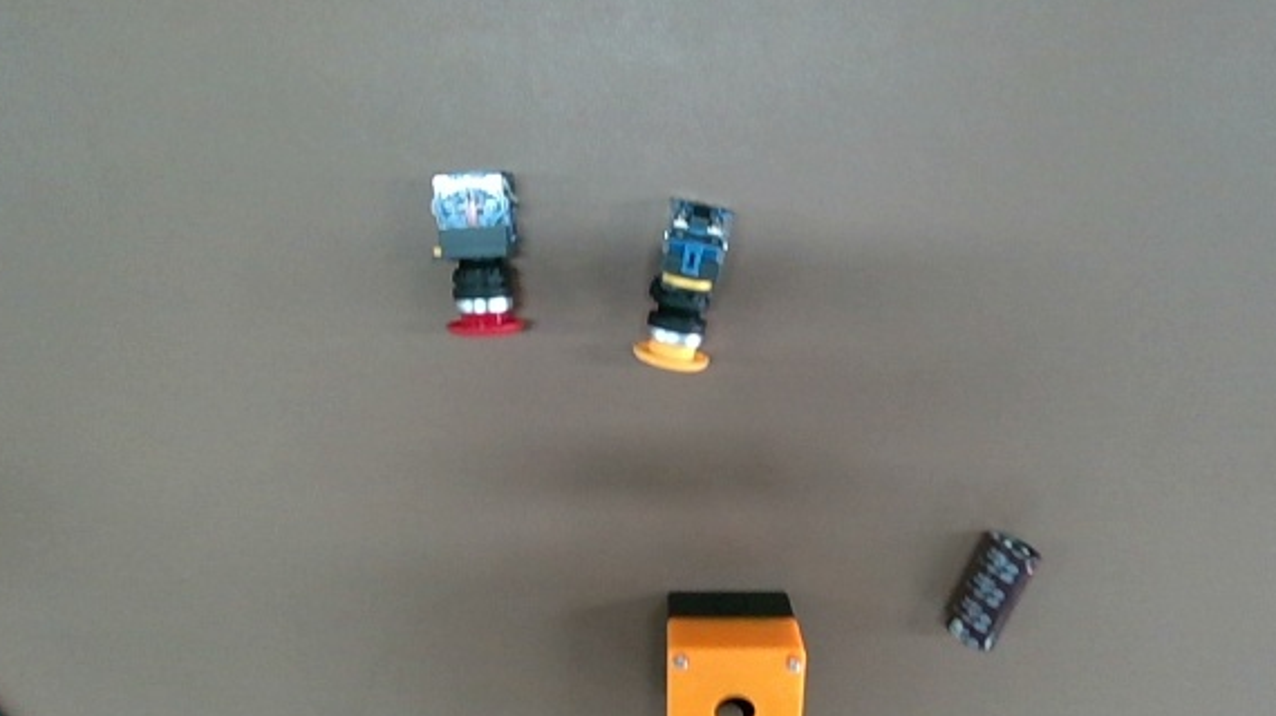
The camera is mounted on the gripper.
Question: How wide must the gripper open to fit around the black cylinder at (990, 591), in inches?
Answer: Probably around 1.2 inches.

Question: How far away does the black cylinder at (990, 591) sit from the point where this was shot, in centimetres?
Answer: 48.0 centimetres or so.

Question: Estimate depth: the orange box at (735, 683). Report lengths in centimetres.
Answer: Close to 45.5 centimetres.

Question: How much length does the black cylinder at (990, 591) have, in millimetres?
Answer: Roughly 66 millimetres.

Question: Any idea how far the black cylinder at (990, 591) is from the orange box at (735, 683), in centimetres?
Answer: Just about 15.3 centimetres.

